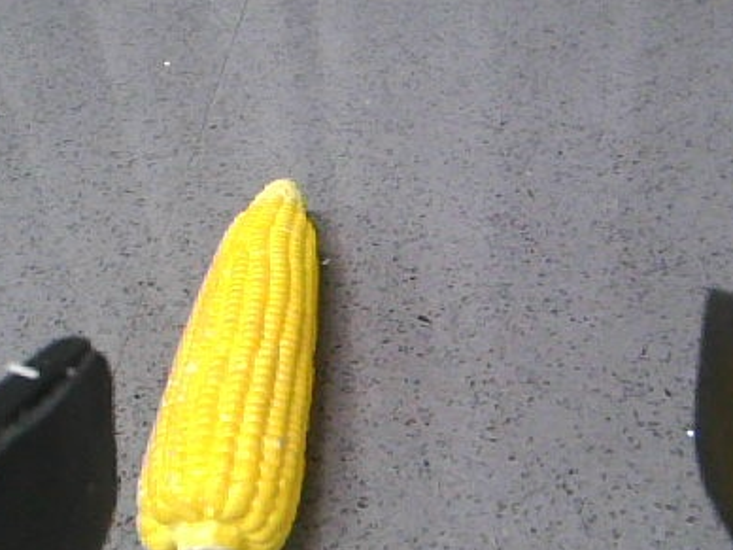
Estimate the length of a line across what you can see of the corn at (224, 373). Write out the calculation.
Actual size ≈ 5.0 cm
Edge pixels: (171, 363), (312, 391)
Apparent size = sqrt((312 - 171)^2 + (391 - 363)^2) = 144 px
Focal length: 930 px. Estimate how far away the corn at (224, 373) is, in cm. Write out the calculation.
Depth = focal length * actual size / apparent size = 930 * 5.0 / 144 = 32.3 cm
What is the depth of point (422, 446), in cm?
33.8
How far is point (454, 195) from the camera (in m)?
0.456
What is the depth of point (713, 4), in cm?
60.7
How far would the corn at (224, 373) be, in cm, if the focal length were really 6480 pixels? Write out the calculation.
Depth = focal length * actual size / apparent size = 6480 * 5.0 / 144 = 225.0 cm
